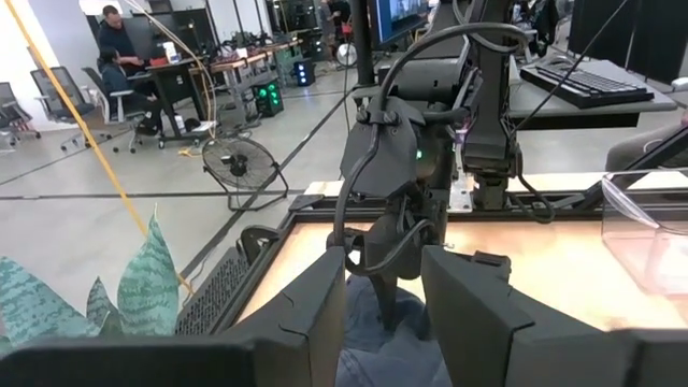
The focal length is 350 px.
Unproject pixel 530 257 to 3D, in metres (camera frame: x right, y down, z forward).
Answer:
(0.270, 0.089, 0.510)

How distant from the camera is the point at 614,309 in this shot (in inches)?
16.15

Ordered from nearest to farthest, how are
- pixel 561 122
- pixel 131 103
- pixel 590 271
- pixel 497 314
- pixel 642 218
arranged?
pixel 497 314
pixel 642 218
pixel 590 271
pixel 561 122
pixel 131 103

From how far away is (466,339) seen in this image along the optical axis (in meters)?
0.075

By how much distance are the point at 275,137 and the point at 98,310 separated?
3.997 metres

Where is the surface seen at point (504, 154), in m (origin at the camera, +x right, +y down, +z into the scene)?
(0.244, -0.066, 0.537)

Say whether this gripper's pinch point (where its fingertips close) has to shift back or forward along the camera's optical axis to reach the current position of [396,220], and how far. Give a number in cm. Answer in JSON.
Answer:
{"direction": "forward", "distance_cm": 20.3}

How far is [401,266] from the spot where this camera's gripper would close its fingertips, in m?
0.184

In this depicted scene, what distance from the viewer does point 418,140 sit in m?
0.265

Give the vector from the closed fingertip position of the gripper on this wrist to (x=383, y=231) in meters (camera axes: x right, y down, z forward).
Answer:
(0.022, 0.011, 0.197)

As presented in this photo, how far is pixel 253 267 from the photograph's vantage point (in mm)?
551

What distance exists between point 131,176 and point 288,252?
373.8 cm

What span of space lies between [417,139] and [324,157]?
3121 millimetres

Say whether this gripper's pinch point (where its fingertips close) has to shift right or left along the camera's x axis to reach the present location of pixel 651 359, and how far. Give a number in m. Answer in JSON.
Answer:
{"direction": "right", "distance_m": 0.021}

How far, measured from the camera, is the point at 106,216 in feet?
9.338

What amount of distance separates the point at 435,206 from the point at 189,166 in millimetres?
3782

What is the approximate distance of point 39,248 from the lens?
252.4 centimetres

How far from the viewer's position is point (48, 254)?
2428 millimetres

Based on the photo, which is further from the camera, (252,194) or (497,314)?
(252,194)

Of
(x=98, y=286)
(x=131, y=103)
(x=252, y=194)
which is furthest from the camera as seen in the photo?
(x=131, y=103)

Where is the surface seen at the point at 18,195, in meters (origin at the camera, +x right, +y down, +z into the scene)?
(-3.406, -0.022, 3.577)

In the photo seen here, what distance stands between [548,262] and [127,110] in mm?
4808

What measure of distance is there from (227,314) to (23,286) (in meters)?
0.268

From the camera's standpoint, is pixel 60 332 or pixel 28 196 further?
pixel 28 196

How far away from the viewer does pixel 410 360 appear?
34.3cm

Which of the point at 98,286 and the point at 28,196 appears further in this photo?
the point at 28,196

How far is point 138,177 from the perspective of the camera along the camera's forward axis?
3.582m
